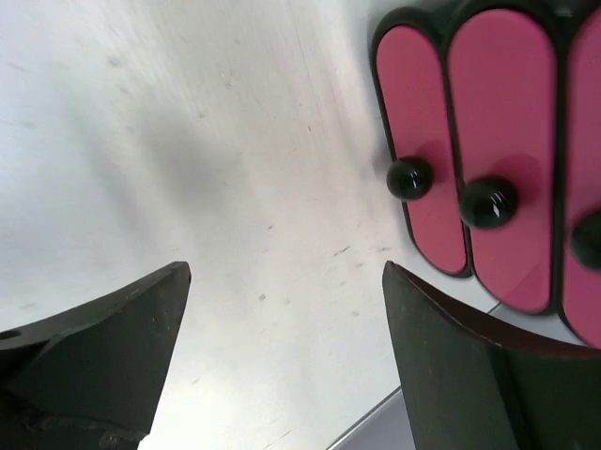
**As seen in the photo, which lies farther from the camera: the spot at pixel <229, 106> or the spot at pixel <406, 378>?**
Seen from the camera, of the spot at pixel <229, 106> and the spot at pixel <406, 378> the further one is the spot at pixel <229, 106>.

**As seen in the photo, which lies farther from the camera: the spot at pixel <576, 184> or the spot at pixel <7, 320>?**
Seen from the camera, of the spot at pixel <576, 184> and the spot at pixel <7, 320> the further one is the spot at pixel <7, 320>.

**As seen in the photo, which lies farther from the camera: the spot at pixel <227, 168> or the spot at pixel <2, 350>?**
Seen from the camera, of the spot at pixel <227, 168> and the spot at pixel <2, 350> the further one is the spot at pixel <227, 168>.

**Now find how far the spot at pixel <2, 350> is from the spot at pixel <406, 378>.**
As the crow flies, the spot at pixel <406, 378> to the spot at pixel <2, 350> is 10.6 centimeters.

**Work out how far the spot at pixel <576, 184> is from the spot at pixel <229, 106>.**
distance from the spot at pixel <576, 184> to the spot at pixel <229, 106> is roughly 17.5 centimeters

**camera to the spot at pixel <485, 322> distance pls**
Relative to the camera, the spot at pixel <485, 322> sits at a depth of 8.7 centimeters.

**Give the 3D distance separating the spot at pixel <227, 168> and the spot at pixel <7, 320>.**
The real-world distance between the spot at pixel <227, 168> and the spot at pixel <7, 320> is approximately 14.0 centimeters.

